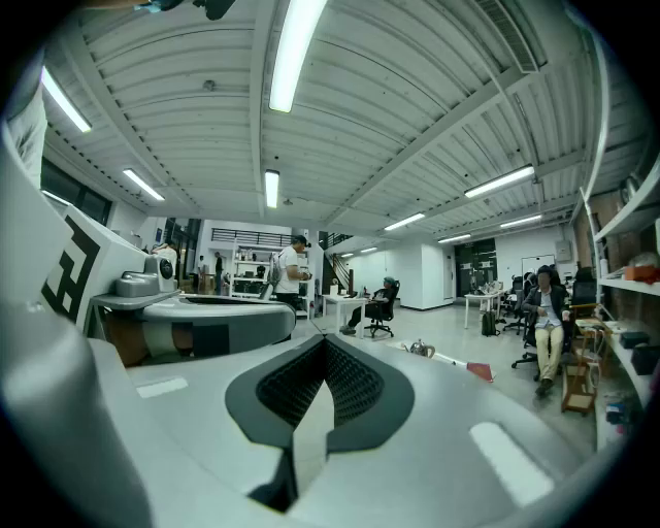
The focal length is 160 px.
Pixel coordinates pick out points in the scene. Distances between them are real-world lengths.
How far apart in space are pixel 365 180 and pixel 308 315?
11.005ft

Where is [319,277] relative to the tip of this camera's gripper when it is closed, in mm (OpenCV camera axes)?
(-309, 638, 5717)

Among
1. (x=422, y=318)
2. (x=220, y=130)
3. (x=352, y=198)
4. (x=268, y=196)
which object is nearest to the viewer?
(x=220, y=130)

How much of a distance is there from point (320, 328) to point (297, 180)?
302.5 cm

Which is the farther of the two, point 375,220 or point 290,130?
point 375,220

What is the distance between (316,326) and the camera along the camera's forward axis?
3.336m

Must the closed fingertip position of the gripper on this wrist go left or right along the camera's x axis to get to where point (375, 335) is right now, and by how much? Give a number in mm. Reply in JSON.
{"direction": "right", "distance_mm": 953}

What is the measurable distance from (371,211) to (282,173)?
7.784ft

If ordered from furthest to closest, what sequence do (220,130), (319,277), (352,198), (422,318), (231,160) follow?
(319,277) → (422,318) → (352,198) → (231,160) → (220,130)

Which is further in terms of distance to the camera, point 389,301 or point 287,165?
point 389,301

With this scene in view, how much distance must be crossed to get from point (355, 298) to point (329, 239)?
4774 mm

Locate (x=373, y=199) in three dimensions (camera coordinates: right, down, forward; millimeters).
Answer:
(1032, -1340, 3270)

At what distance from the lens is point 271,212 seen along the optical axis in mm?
4172

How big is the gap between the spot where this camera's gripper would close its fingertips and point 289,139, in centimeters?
233.3

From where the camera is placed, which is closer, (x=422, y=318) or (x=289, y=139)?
(x=289, y=139)

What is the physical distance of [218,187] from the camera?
104.34 inches

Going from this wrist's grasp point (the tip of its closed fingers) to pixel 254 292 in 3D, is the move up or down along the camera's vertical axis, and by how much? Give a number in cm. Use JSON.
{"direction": "down", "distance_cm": 76.3}

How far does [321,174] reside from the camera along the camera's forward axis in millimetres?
2492

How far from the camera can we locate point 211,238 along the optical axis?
6707 millimetres

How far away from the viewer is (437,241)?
5257 mm

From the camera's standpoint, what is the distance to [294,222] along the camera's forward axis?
14.931 ft

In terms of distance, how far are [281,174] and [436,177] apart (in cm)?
275.4

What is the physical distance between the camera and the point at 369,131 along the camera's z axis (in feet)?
5.093

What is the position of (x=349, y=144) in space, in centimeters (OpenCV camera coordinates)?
(28.9, -153.9, 180.3)

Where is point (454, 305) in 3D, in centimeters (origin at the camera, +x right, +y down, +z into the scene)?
(509.2, 185.8, 511.3)

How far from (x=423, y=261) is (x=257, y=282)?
5.276m

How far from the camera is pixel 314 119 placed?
141.3 cm
